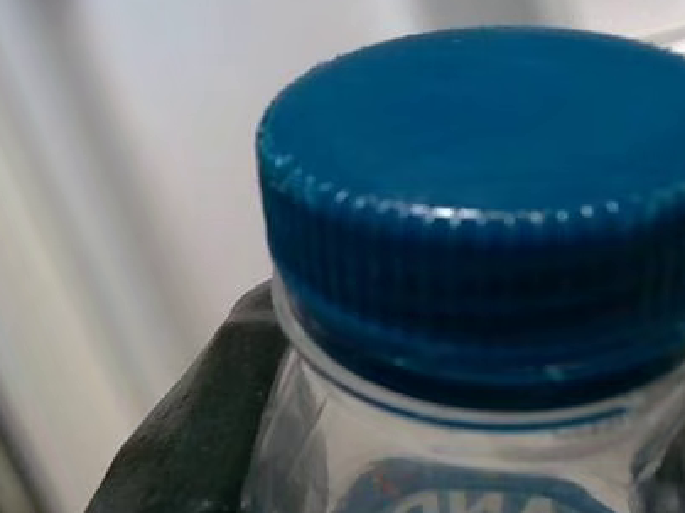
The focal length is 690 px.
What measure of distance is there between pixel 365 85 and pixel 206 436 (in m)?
0.04

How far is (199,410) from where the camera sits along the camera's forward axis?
0.07 m

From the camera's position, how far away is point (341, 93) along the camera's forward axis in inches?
2.48

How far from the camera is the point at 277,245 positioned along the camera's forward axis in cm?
6.3

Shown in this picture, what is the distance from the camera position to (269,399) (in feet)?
0.22

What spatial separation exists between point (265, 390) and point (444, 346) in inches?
0.82

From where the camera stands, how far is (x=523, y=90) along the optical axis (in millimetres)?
60

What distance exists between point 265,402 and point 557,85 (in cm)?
4.0

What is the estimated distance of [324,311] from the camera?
2.42 inches

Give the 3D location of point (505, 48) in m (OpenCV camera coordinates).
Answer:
(0.016, -0.020, 0.065)

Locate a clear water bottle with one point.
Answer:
(495, 334)

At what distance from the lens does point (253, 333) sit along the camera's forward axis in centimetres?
7.3

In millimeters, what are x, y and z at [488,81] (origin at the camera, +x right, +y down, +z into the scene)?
(13, -16, 61)

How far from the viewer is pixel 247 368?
70 millimetres
